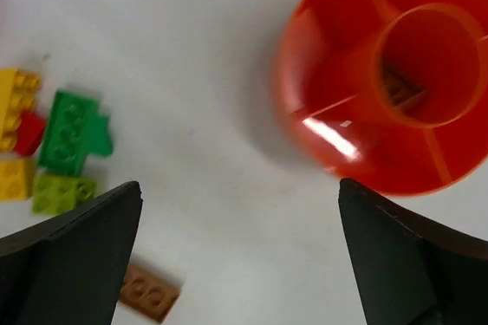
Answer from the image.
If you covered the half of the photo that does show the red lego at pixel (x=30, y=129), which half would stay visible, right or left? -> right
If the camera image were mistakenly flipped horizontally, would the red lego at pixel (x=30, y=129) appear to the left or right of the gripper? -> right
